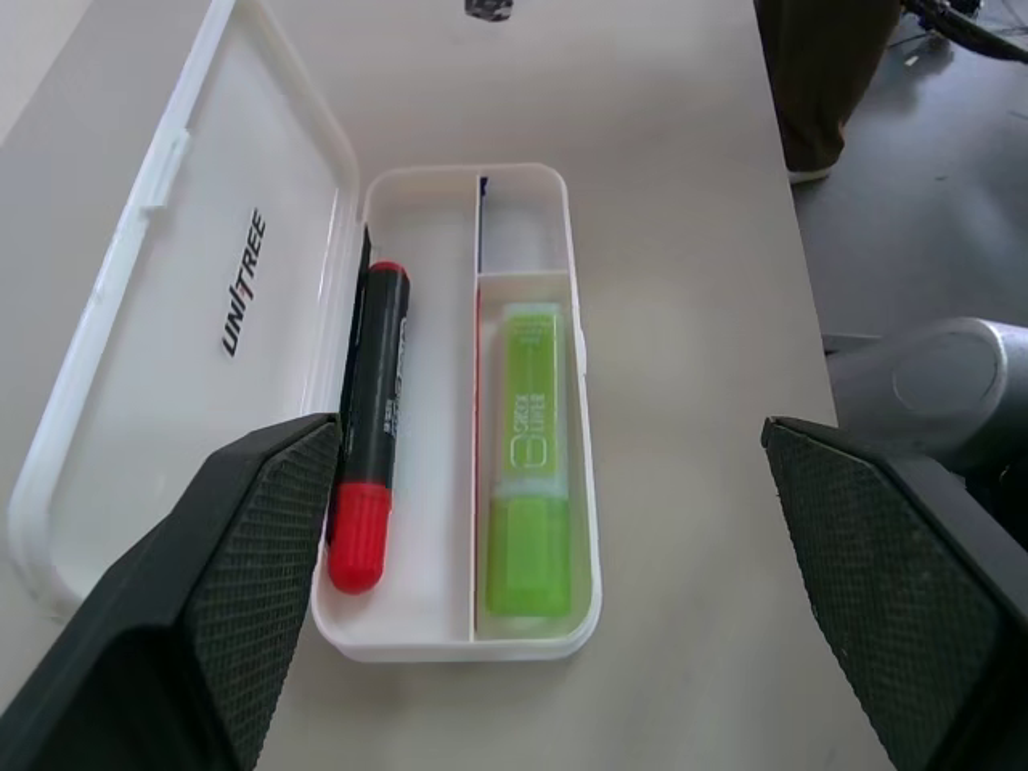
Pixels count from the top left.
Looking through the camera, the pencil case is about 19 cm away.
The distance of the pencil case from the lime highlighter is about 5 cm.
